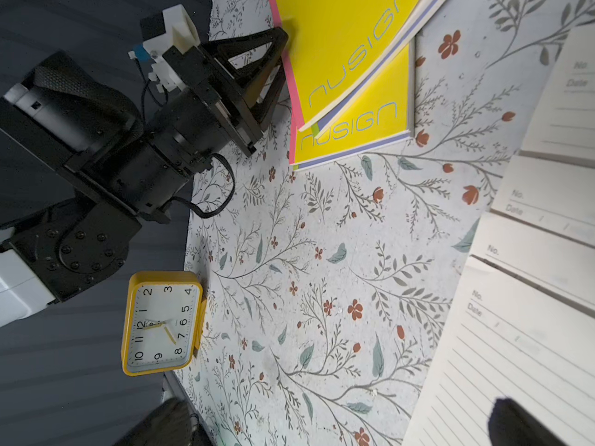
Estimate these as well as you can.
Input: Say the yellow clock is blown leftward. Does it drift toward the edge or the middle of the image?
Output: the edge
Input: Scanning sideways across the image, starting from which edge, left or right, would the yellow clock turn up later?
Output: right
